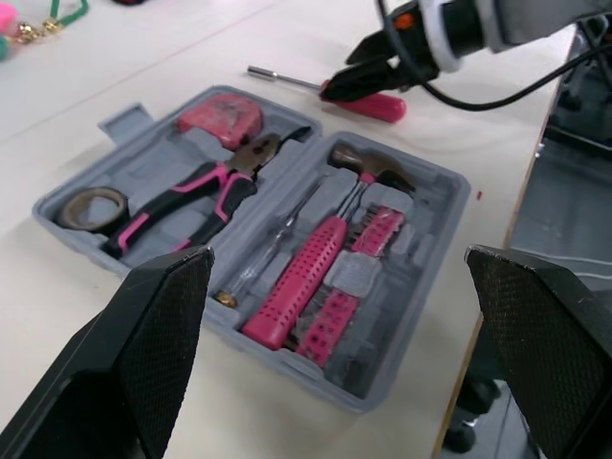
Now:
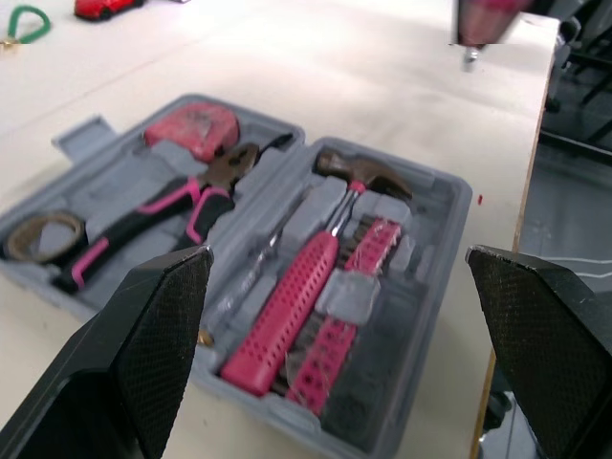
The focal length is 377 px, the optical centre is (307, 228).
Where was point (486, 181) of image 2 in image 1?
[485, 179]
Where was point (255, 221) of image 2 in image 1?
[275, 204]
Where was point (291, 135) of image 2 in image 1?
[309, 128]
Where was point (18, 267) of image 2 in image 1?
[73, 233]
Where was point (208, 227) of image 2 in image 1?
[234, 207]
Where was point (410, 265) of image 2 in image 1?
[409, 250]
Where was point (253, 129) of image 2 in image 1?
[276, 121]
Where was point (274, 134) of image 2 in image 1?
[294, 126]
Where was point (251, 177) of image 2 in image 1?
[272, 165]
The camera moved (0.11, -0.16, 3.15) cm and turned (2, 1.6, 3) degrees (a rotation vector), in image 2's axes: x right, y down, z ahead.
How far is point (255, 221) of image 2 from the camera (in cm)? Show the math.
In image 1: (275, 204)
Lens distortion: small
Without the rotation = (275, 204) rotated by (-2, -1.6, -3) degrees = (264, 219)
Shift in x = 264 - 255 = 9 px, too small to triangulate
Estimated depth: about 22.9 cm
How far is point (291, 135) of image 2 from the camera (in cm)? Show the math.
In image 1: (309, 128)
Lens distortion: small
Without the rotation = (309, 128) rotated by (-2, -1.6, -3) degrees = (294, 142)
Shift in y = 142 - 135 = 7 px, too small to triangulate
Estimated depth: about 29.4 cm
